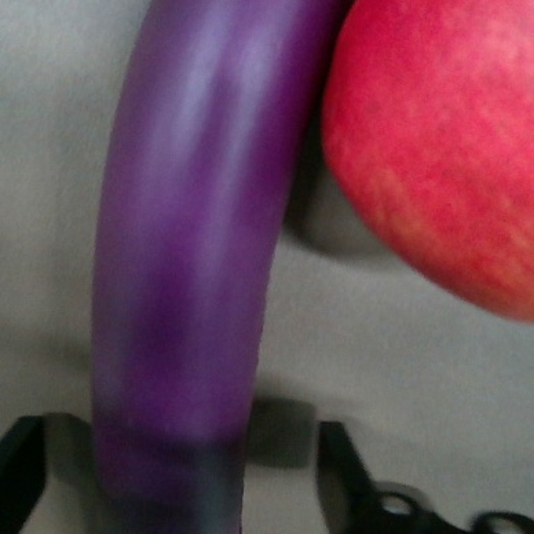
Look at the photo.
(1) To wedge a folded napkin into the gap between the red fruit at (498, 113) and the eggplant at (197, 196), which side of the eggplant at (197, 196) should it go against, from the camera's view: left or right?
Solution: right
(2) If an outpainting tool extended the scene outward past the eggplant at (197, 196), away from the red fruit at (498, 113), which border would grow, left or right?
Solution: left
